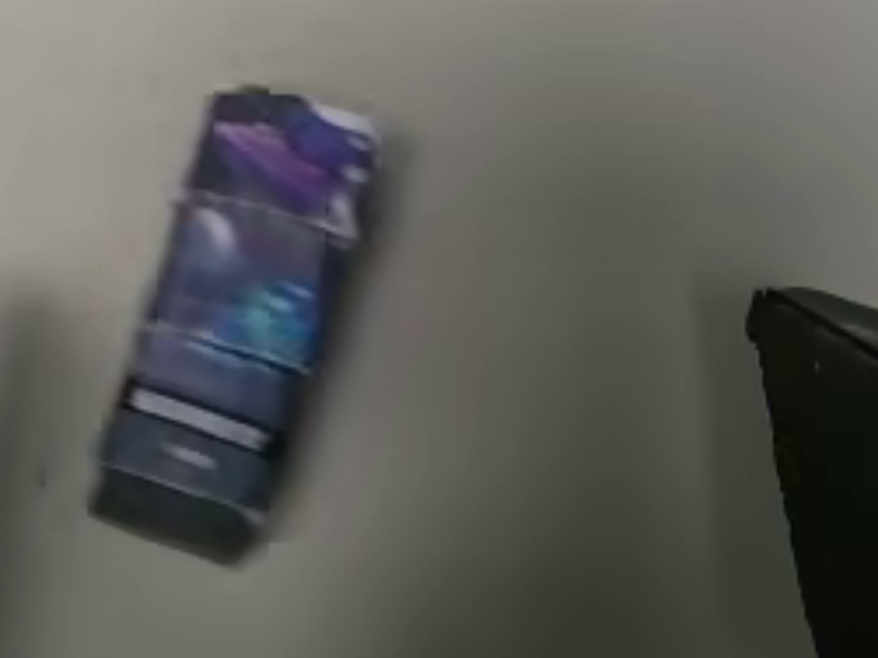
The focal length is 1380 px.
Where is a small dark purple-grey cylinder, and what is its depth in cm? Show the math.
Pixel: (239, 330)
Opposite edges: (171, 548), (314, 101)
Size in pixels = √((314 - 171)² + (548 - 101)²) = 469 px
Physical size ≈ 4.6 cm
Depth = focal length · physical size / size in pixels = 1380 · 4.6 / 469 = 13.5 cm
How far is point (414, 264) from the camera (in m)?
0.146
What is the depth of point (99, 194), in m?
0.147
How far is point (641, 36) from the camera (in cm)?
15.1
